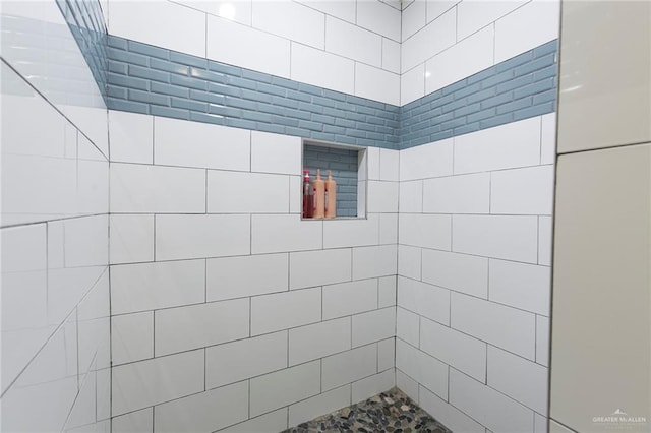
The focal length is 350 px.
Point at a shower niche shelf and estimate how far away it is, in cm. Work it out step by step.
Position in the image: (342, 175)
Edges: (318, 141), (364, 218)
Size in pixels = √((364 − 318)² + (218 − 141)²) = 90 px
Real size ≈ 46.6 cm
Distance from the camera = focal length × real size / size in pixels = 350 × 46.6 / 90 = 181.2 cm
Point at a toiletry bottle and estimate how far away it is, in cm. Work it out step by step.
Position in the image: (319, 195)
Edges: (318, 169), (319, 217)
Size in pixels = √((319 − 318)² + (217 − 169)²) = 48 px
Real size ≈ 23.2 cm
Distance from the camera = focal length × real size / size in pixels = 350 × 23.2 / 48 = 169.2 cm
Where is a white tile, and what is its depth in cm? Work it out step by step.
Position in the image: (201, 236)
Edges: (156, 238), (249, 234)
Size in pixels = √((249 − 156)² + (238 − 234)²) = 93 px
Real size ≈ 36.8 cm
Distance from the camera = focal length × real size / size in pixels = 350 × 36.8 / 93 = 138.5 cm
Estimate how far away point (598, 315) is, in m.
0.536
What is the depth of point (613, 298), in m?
0.524
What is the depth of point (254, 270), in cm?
147.1
